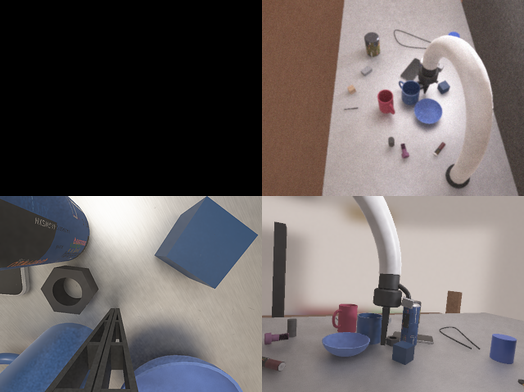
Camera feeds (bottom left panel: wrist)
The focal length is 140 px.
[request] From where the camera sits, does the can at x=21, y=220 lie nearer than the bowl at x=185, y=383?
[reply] yes
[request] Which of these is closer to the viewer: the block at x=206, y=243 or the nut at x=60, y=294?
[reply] the block
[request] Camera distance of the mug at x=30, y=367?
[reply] approximately 3.5 inches
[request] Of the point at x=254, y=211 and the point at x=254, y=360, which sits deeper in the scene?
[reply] the point at x=254, y=360
